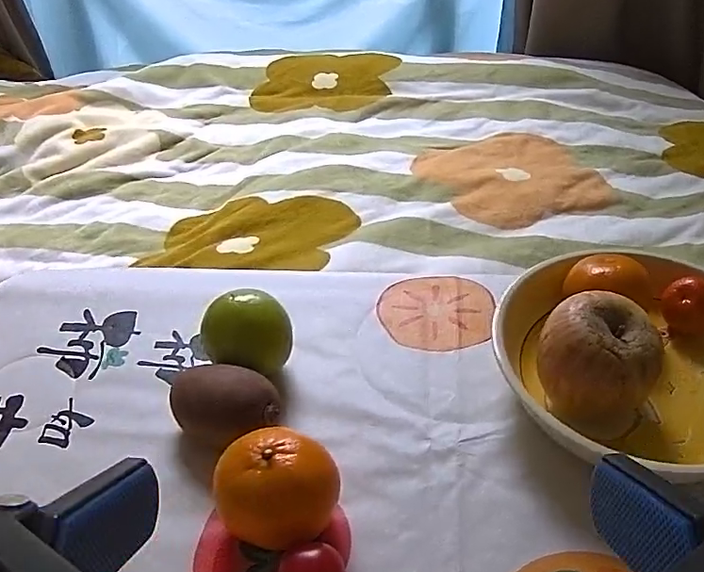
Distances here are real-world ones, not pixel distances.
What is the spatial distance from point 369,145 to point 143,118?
0.432m

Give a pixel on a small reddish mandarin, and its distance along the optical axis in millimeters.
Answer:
[689, 305], 423 millimeters

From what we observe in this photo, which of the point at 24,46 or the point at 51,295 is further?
the point at 24,46

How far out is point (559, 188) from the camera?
0.982m

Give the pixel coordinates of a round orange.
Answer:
[607,277]

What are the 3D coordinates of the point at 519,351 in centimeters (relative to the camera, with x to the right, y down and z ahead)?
(10.3, 4.0, 42.4)

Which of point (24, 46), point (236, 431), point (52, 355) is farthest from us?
point (24, 46)

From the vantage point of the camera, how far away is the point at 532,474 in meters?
0.362

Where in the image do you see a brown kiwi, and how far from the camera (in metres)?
[224, 398], 0.372 metres

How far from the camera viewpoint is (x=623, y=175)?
39.96 inches

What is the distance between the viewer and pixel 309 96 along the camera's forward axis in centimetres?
126.3

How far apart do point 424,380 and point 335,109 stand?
2.899 ft

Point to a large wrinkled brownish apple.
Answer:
(597, 354)

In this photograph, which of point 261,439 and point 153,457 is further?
point 153,457

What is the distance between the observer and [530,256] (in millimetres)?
850

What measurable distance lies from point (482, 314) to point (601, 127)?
2.634 feet

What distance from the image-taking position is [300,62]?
1.372 meters

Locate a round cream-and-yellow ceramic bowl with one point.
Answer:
[650, 387]

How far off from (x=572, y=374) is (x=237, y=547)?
0.192m

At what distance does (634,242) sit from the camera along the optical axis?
0.875m

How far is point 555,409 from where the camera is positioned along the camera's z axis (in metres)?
0.369

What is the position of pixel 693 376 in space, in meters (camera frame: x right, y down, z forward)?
(0.216, 0.057, 0.407)

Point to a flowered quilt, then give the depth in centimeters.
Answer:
(290,160), 106.8 centimeters
